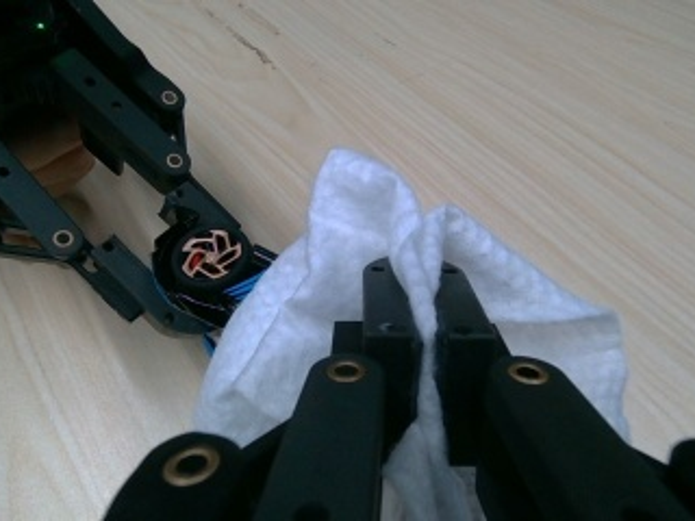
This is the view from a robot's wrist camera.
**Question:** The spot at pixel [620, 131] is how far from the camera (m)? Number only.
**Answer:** 0.266

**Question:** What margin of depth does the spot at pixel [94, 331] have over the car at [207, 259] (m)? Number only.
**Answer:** 0.059

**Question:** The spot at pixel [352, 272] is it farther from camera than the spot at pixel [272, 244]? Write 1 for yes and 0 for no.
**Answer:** 0

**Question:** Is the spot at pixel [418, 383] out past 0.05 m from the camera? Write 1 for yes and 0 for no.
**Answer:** 1

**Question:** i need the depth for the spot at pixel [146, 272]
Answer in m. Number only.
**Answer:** 0.140

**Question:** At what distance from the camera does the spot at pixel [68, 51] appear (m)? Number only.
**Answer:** 0.148

